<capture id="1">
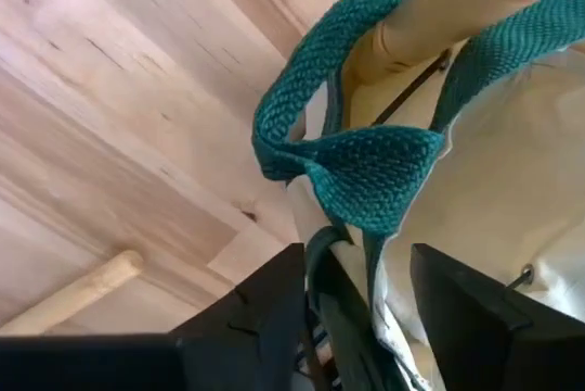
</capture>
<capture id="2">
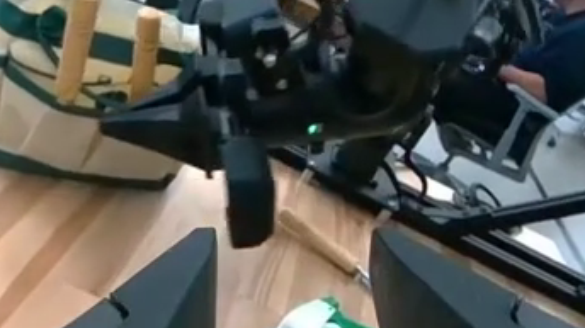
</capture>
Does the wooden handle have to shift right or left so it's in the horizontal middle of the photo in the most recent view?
right
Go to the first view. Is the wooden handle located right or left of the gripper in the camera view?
left
